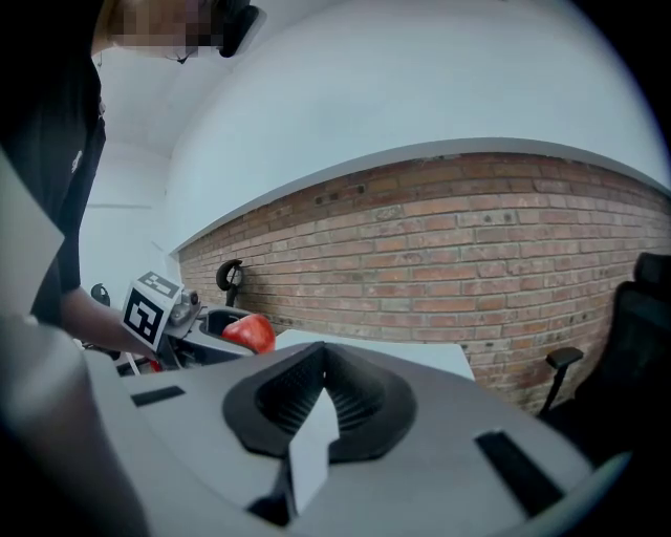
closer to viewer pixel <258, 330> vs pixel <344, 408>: pixel <344, 408>
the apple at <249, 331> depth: 191 mm
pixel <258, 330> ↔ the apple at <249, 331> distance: 13 mm
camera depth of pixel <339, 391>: 86 mm
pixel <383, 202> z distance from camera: 545 mm
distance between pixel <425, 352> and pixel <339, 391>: 545 mm
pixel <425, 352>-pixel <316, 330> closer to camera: pixel <425, 352>
